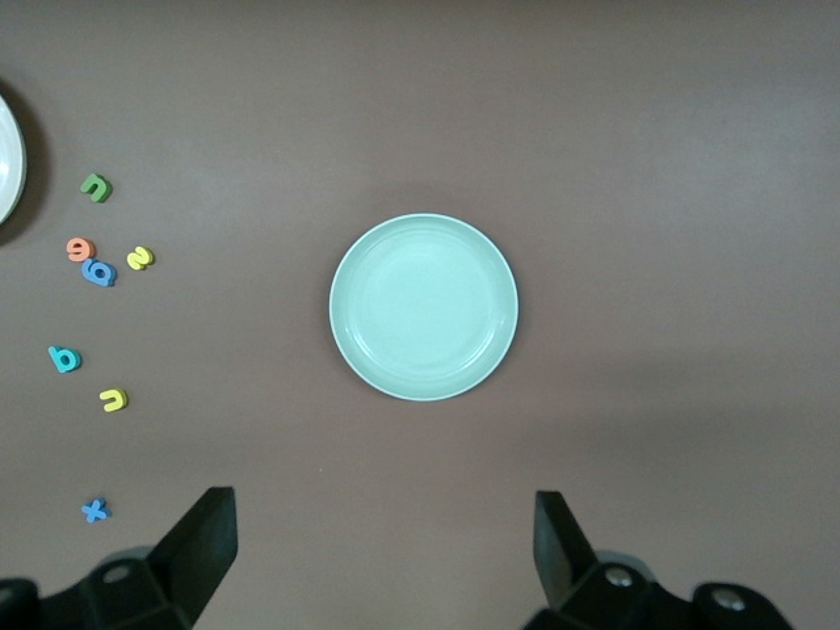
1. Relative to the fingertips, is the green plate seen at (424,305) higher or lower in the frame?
higher
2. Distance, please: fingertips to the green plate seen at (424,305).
39.8 cm
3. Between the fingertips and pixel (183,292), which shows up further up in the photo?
pixel (183,292)
